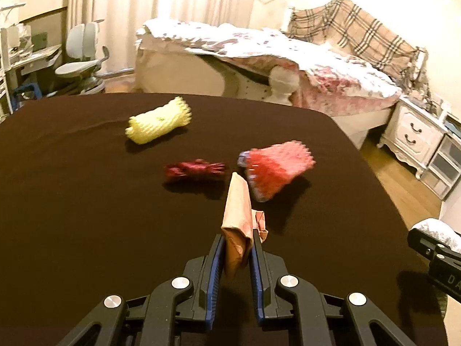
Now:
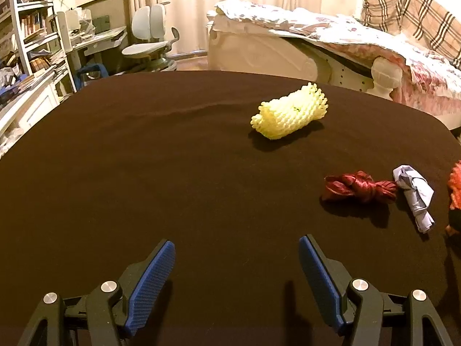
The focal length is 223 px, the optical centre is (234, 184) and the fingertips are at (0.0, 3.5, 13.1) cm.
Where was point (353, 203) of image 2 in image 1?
[189, 182]
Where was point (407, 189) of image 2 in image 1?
[247, 168]
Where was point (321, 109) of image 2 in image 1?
[184, 117]
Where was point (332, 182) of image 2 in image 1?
[170, 169]
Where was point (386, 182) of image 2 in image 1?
[217, 163]
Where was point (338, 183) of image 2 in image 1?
[175, 168]
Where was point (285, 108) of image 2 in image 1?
[149, 119]
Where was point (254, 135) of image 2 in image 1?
[128, 143]
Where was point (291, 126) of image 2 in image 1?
[154, 132]
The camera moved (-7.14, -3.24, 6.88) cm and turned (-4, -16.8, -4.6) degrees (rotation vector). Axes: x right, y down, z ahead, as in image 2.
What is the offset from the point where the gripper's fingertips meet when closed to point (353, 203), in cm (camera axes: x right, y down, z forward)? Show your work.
In image 1: (189, 182)
Lens distortion: too large to triangulate
Depth ≈ 16.1 cm
Right of the camera ≈ 9.6 cm
Down from the camera ≈ 1.5 cm
Offset = (right, down, depth) - fingertips = (9.6, 1.5, 16.1) - (0.0, 3.5, 13.1) = (9.6, -2.0, 3.0) cm
Would the fingertips close on that exact spot? no
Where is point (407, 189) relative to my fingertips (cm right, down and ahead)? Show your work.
In image 1: (247, 168)
Lens distortion: too large to triangulate
Depth ≈ 15.4 cm
Right of the camera ≈ 15.4 cm
Down from the camera ≈ 0.4 cm
Offset = (right, down, depth) - fingertips = (15.4, 0.4, 15.4) - (0.0, 3.5, 13.1) = (15.4, -3.1, 2.3) cm
Would the fingertips close on that exact spot? no
